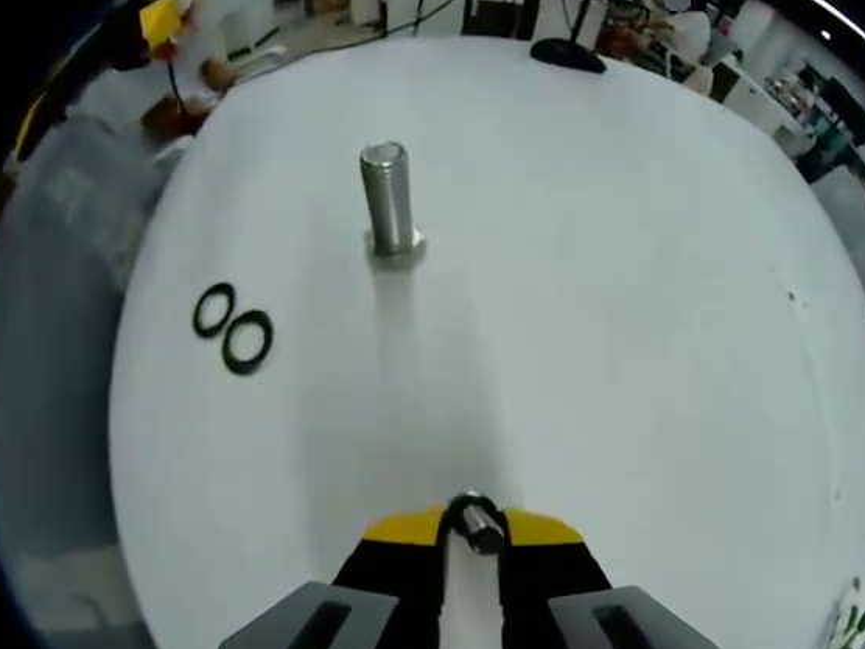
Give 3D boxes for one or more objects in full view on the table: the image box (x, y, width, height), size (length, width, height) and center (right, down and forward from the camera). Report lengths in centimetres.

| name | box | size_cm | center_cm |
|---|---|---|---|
| silver metal bolt | [359, 142, 64, 123] | [2.4, 1.8, 6.4] | [-1.8, -5.1, 14.5] |

